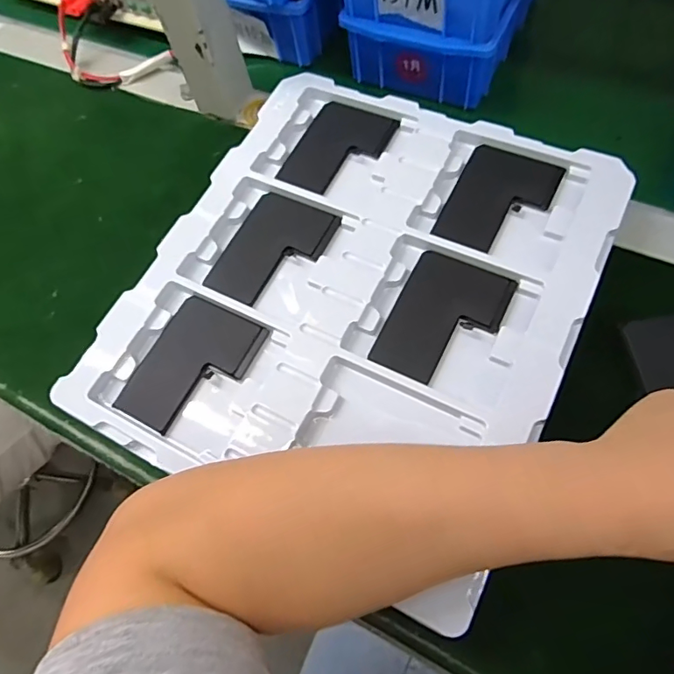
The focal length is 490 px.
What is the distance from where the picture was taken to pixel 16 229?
0.422 metres

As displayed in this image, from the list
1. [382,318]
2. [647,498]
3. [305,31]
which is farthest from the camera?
[305,31]

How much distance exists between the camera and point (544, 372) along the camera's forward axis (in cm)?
28.4

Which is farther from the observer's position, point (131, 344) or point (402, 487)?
point (131, 344)

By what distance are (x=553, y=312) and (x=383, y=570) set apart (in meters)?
0.184

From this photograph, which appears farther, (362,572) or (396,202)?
(396,202)

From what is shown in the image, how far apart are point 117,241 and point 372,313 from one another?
240 millimetres

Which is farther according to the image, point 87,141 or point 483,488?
point 87,141

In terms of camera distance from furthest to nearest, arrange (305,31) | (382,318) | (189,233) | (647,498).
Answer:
1. (305,31)
2. (189,233)
3. (382,318)
4. (647,498)

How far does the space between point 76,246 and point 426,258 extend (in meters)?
0.294

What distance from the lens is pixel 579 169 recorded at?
345mm

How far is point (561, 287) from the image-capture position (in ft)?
0.998

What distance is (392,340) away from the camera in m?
0.311

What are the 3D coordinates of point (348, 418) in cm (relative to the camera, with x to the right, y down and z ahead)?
(0.7, 5.0, 29.7)

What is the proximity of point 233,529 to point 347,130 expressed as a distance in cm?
31.0

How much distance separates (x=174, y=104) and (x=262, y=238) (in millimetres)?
218

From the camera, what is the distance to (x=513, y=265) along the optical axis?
0.321 metres

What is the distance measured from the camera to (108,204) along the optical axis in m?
0.430

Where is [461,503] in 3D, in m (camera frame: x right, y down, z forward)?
(0.055, 0.073, 0.215)

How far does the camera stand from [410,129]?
37.5 cm

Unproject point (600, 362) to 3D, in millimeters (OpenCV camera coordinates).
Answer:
(167, 16, 311)

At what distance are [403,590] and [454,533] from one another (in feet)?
0.106

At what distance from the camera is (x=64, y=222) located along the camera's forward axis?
0.423 metres
